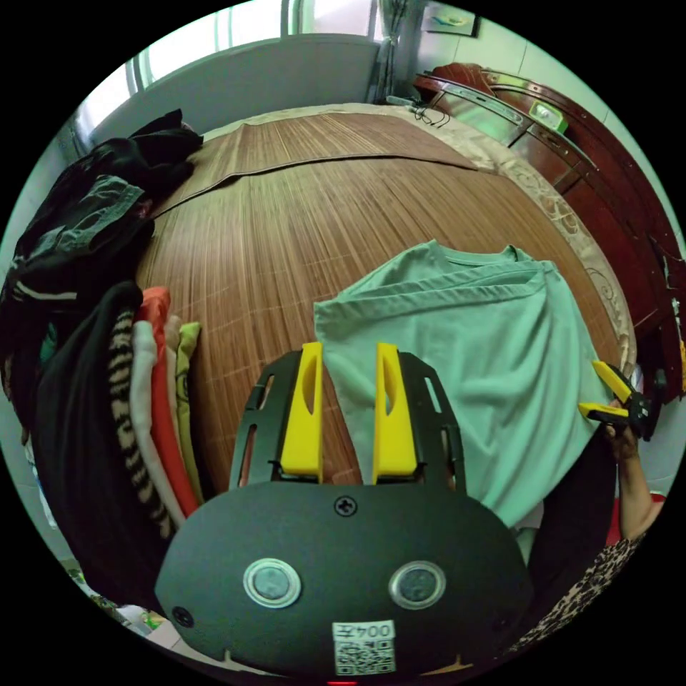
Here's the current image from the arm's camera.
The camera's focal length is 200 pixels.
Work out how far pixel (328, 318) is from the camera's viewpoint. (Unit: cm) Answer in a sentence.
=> The range from the camera to pixel (328, 318) is 25.8 cm.
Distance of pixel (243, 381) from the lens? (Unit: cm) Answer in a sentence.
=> The camera sees pixel (243, 381) at a depth of 25.2 cm.
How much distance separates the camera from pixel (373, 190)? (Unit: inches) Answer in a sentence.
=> Seen from the camera, pixel (373, 190) lies at a depth of 15.2 in.
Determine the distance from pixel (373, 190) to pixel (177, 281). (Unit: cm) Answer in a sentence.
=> As the crow flies, pixel (373, 190) to pixel (177, 281) is 46.9 cm.
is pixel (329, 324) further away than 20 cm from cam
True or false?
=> True.
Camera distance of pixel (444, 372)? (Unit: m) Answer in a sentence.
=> Pixel (444, 372) appears at a camera distance of 0.250 m.
